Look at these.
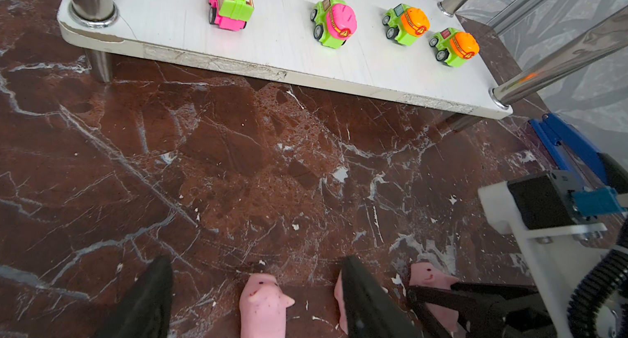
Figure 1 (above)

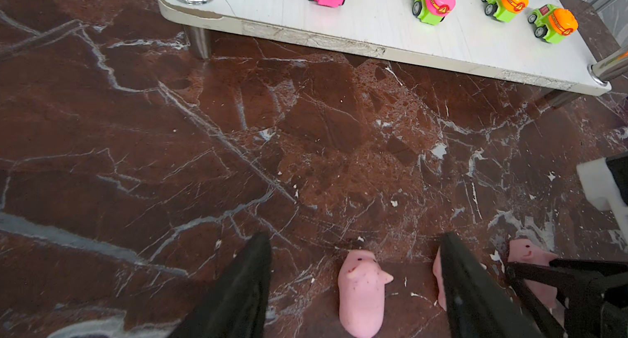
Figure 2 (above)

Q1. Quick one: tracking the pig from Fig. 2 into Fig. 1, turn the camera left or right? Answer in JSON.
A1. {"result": "left"}

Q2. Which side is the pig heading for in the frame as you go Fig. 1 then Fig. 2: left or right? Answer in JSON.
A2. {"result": "right"}

